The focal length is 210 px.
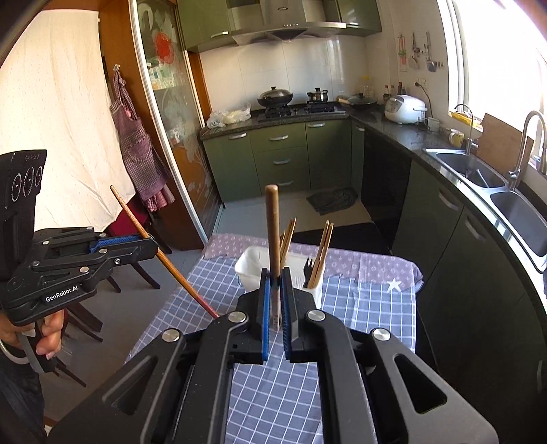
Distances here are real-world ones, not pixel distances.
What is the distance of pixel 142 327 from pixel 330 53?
9.471 feet

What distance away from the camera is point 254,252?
37.7cm

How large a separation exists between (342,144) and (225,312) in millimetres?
1666

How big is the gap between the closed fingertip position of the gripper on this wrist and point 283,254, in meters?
0.219

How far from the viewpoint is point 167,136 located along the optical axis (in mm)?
1120

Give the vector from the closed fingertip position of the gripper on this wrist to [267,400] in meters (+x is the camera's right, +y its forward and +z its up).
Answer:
(-0.008, 0.153, -0.278)

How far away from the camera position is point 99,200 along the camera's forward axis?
0.825 meters

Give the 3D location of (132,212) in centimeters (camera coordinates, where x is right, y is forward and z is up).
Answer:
(-97.7, 125.0, 9.1)

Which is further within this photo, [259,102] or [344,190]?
[344,190]

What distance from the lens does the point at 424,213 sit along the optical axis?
79.2 centimetres

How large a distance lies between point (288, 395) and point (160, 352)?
1.165 ft

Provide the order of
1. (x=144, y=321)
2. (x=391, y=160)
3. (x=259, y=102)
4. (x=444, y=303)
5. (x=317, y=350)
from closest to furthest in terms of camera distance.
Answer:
1. (x=317, y=350)
2. (x=444, y=303)
3. (x=391, y=160)
4. (x=144, y=321)
5. (x=259, y=102)

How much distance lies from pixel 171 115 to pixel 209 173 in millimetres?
727

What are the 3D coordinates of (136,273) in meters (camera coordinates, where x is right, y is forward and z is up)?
(-1.209, 1.566, -0.428)

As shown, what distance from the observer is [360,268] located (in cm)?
47.7

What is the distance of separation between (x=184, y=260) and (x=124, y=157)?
3.076ft

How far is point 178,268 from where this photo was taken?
1.545 m

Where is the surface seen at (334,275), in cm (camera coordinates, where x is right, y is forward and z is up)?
(14.9, 47.9, -11.9)

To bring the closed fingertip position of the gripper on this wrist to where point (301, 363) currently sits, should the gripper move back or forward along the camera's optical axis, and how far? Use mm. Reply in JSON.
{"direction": "forward", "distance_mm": 202}

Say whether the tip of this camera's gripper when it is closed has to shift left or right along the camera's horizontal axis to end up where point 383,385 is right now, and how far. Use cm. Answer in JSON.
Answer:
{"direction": "right", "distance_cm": 3.3}

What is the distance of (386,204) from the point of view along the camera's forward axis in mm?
1230

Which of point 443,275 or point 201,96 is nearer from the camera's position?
point 443,275

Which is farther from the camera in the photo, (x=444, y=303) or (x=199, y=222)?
(x=199, y=222)

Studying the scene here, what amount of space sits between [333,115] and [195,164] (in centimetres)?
117.4

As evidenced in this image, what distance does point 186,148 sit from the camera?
4.542 feet

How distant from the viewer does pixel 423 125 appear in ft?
3.682

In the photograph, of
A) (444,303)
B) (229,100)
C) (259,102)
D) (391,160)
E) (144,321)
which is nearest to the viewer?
(444,303)
